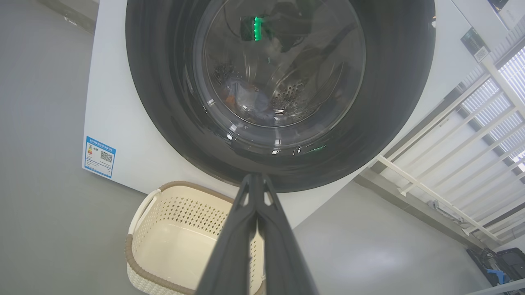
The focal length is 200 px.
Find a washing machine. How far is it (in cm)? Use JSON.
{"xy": [327, 72], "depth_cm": 35.4}
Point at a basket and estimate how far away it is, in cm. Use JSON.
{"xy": [179, 218], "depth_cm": 52.6}
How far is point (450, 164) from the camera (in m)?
1.26
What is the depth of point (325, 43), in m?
0.33
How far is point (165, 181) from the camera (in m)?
0.50
